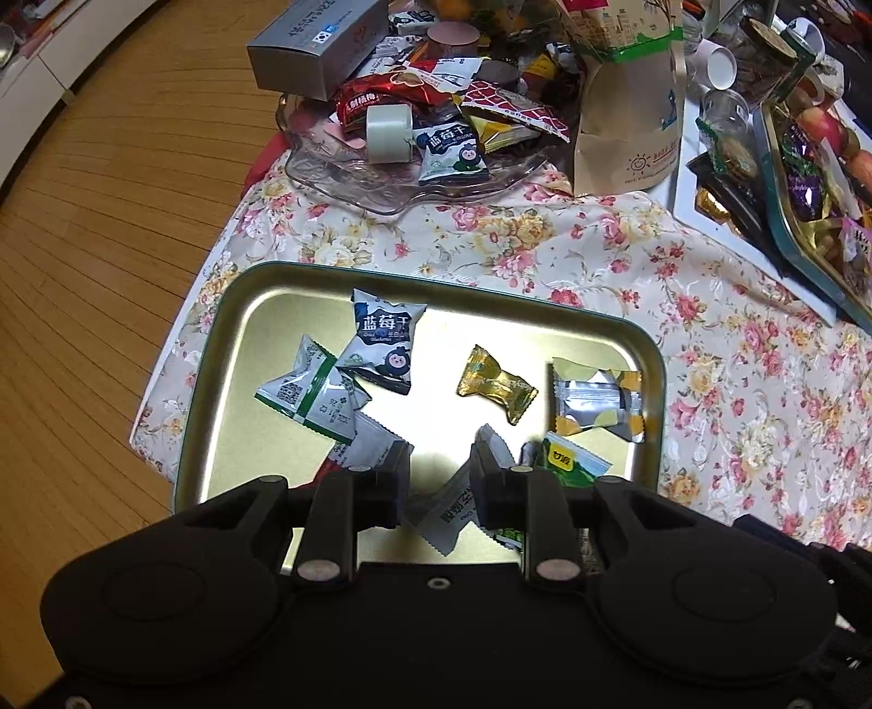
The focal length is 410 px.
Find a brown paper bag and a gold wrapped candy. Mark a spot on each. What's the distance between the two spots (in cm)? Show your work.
Brown paper bag: pixel (626, 126), depth ≈ 23.9 cm
Gold wrapped candy: pixel (496, 390), depth ≈ 25.3 cm
Offset across the image ≈ 21.3 cm
Depth offset = 25.3 − 23.9 = 1.4 cm
Total distance = √(offset across the image² + depth offset²) = √(21.3² + 1.4²) = 21.3 cm
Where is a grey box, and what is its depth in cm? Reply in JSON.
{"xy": [316, 49], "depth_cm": 23.1}
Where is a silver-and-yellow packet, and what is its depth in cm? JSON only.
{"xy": [597, 403], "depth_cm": 24.3}
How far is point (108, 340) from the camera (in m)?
0.584
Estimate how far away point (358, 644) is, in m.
0.045
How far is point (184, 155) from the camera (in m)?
0.667
